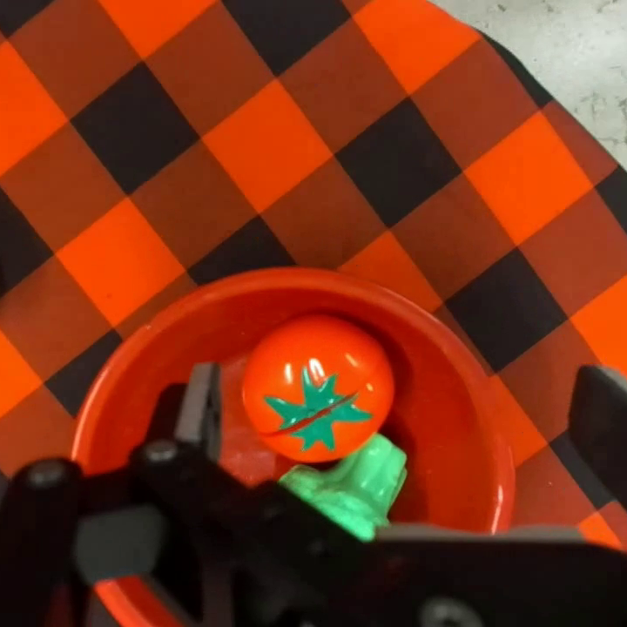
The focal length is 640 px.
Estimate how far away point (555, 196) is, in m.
0.272
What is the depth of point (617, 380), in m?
0.144
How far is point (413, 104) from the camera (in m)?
0.268
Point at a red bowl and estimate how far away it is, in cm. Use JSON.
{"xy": [456, 495], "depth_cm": 24.2}
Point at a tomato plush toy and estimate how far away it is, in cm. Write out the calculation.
Pixel: (317, 380)
Endpoints: (255, 428), (381, 346)
Size in pixels = √((381 − 255)² + (428 − 346)²) = 150 px
True size ≈ 5.8 cm
Distance = focal length × true size / size in pixels = 640 × 5.8 / 150 = 24.7 cm
